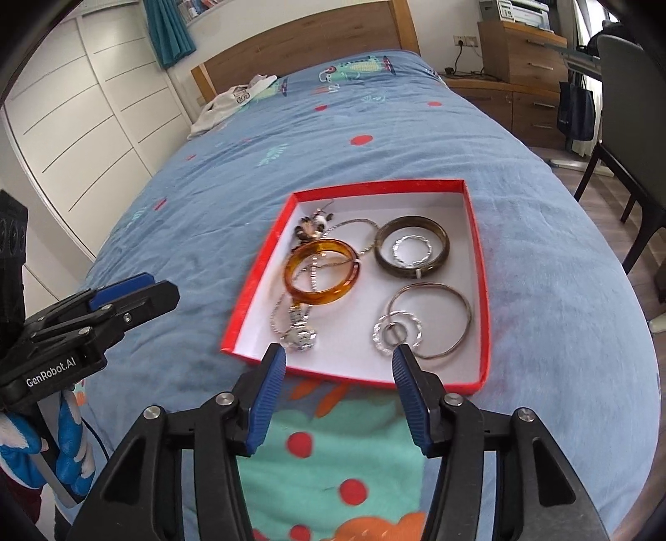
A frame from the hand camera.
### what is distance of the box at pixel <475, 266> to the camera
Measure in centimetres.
Approximately 18.7 centimeters

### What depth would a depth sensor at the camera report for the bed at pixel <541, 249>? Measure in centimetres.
Approximately 19.3 centimeters

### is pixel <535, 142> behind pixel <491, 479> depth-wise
Yes

